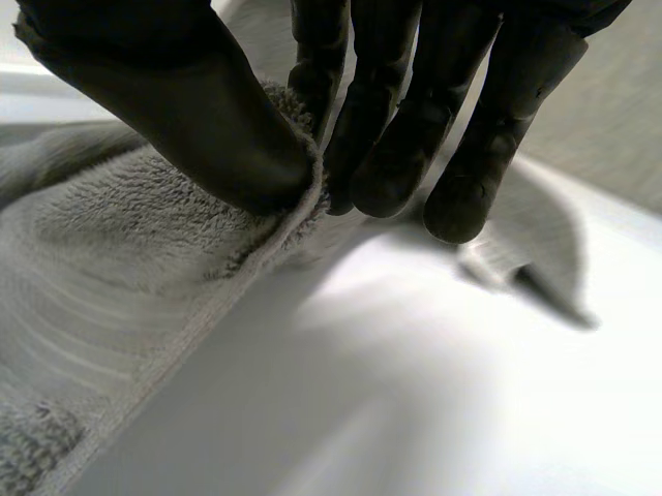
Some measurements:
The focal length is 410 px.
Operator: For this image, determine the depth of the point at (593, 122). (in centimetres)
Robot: 61.7
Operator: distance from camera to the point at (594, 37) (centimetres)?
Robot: 59.9
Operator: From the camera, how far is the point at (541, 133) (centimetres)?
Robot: 67.8
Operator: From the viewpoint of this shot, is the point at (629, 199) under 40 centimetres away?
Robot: no
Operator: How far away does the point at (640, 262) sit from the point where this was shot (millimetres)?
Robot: 443
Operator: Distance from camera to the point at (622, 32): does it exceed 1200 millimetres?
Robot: no
